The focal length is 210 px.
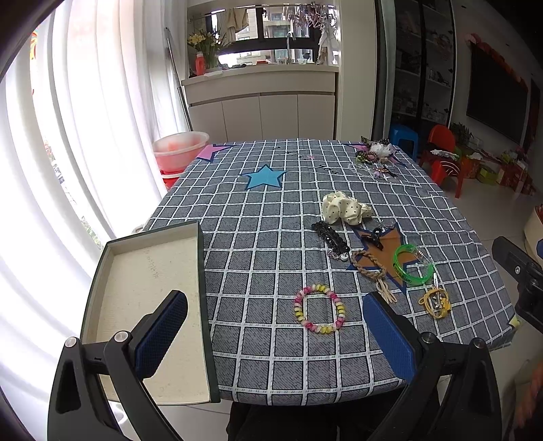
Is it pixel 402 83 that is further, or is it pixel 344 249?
pixel 402 83

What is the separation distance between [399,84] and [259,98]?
1.340m

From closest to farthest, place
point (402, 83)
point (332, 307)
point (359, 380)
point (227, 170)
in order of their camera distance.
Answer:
point (359, 380) → point (332, 307) → point (227, 170) → point (402, 83)

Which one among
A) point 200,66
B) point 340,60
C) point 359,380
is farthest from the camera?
point 200,66

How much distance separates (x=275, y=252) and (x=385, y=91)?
1.560 meters

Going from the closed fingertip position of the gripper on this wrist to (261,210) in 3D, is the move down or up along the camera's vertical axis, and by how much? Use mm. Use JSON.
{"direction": "up", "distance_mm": 79}

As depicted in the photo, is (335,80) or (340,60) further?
(335,80)

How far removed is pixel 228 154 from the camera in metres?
0.662

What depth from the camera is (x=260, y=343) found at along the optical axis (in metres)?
0.230

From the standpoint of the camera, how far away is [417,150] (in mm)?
1430

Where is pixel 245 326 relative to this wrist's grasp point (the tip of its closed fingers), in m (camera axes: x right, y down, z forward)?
(-0.035, 0.085, 0.117)

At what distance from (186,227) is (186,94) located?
1520 mm

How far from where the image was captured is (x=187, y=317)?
0.252 m

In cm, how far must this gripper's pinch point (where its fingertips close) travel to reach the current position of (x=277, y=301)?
15.4

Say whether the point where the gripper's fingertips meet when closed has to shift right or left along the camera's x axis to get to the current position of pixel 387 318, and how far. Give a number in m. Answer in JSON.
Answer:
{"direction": "right", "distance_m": 0.050}

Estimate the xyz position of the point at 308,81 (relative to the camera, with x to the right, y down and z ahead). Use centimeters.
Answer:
(26.0, -111.6, 125.1)

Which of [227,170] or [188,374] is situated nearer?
[188,374]

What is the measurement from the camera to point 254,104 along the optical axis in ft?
4.557

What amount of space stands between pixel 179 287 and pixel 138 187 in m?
0.883

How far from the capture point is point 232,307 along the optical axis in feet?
0.878

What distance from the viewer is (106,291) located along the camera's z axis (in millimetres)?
276

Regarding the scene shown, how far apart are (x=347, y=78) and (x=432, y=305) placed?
4.928 ft

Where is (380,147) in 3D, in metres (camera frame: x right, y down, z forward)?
(0.335, -0.266, 0.558)

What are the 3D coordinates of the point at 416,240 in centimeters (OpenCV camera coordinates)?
(27.3, 1.6, 33.2)

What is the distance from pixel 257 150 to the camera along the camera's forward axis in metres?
0.672

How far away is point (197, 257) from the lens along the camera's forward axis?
0.292m

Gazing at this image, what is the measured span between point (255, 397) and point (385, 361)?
16.0 cm
